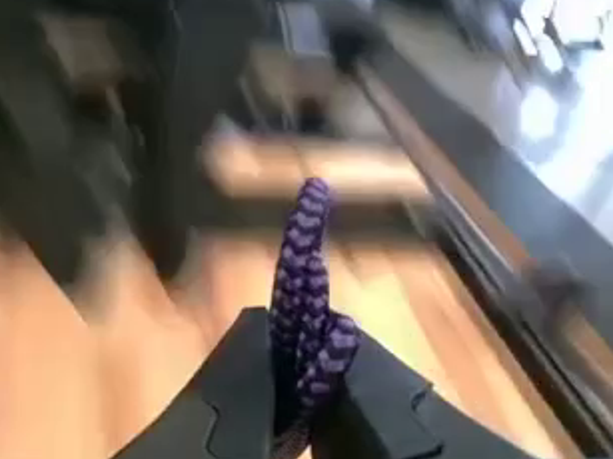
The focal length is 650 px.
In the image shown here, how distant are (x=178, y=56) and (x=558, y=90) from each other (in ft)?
14.553

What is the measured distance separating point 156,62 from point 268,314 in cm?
9.4

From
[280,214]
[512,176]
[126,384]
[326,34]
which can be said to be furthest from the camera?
[512,176]

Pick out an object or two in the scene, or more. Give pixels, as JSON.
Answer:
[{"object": "purple cable", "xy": [306, 292]}]

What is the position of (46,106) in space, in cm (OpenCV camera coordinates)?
(-5.8, -2.7, 13.8)

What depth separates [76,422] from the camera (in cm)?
38.9

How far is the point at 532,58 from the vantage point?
4.670 m

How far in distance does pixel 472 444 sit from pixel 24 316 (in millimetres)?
448

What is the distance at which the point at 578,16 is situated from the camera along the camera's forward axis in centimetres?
462.5

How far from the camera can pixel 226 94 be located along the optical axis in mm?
170

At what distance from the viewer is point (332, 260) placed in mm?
602

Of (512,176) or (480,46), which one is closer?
(512,176)

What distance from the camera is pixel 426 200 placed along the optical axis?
2.306 feet

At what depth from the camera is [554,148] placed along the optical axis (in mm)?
3385

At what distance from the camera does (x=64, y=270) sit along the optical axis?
128 mm

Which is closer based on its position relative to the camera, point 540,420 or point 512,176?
point 540,420

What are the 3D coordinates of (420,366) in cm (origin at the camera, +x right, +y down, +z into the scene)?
(8.5, 10.4, 50.9)
